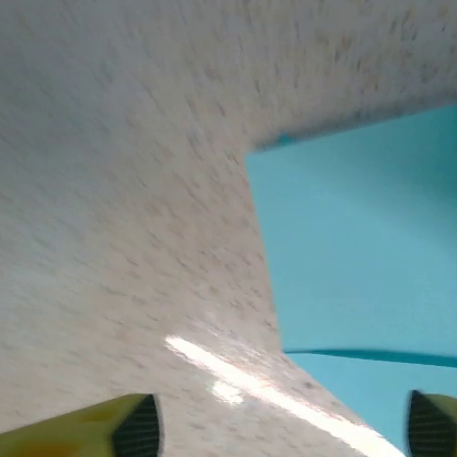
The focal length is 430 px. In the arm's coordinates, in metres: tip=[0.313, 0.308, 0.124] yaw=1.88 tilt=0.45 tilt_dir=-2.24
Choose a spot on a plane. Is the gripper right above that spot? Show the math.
Plane: at (369, 251)
Where the gripper would land: (347, 306)
Gap right in the image ~ 0.011 m
Gap up in the image ~ 0.027 m
Image right, in the arm's axes = (cos(yaw), sin(yaw)) = (cos(1.88), sin(1.88)) = (-0.304, 0.953)
Image up, in the arm's axes = (-sin(yaw), cos(yaw)) = (-0.953, -0.304)
Move = gap right * image right + gap up * image up = 0.011 * (-0.304, 0.953) + 0.027 * (-0.953, -0.304) = (-0.029, 0.002) m
New position = tip + move = (0.313, 0.308) + (-0.029, 0.002) = (0.284, 0.310) m
Distance to move = sqrt((-0.029)**2 + 0.002**2) = 0.029 m
Lined up (within 0.02 m)? 0.029 >= 0.02, so no
